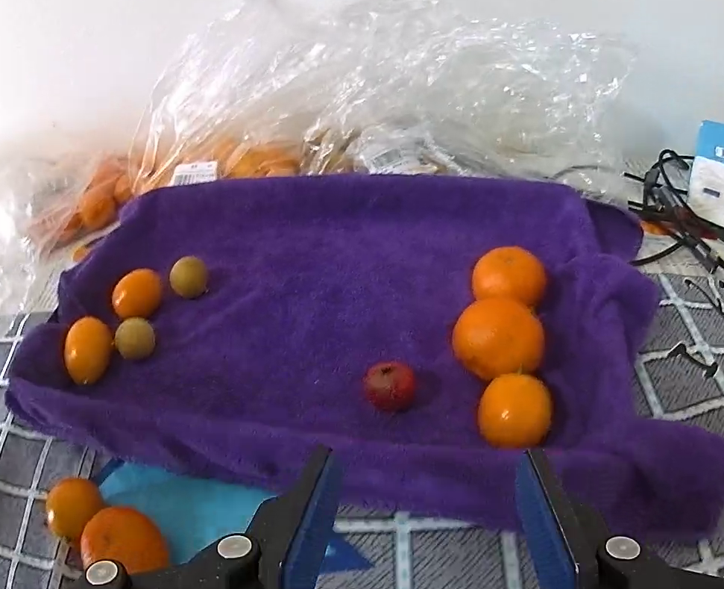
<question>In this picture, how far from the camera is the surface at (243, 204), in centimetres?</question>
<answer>The camera is 33.3 centimetres from the surface at (243, 204).</answer>
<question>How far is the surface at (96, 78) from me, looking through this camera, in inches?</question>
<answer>Looks like 16.3 inches.</answer>
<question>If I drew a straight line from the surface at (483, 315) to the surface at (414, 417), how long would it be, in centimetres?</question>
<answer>~5.5 centimetres</answer>
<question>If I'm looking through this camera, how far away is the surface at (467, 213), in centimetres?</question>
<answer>About 29.9 centimetres from the camera.</answer>
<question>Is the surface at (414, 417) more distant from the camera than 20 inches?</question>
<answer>no</answer>
